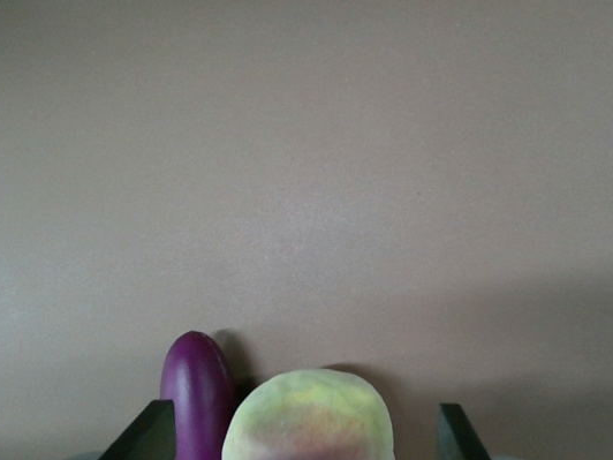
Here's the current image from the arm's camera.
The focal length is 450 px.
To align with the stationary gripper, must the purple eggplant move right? yes
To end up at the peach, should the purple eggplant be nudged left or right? right
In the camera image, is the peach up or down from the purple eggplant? down
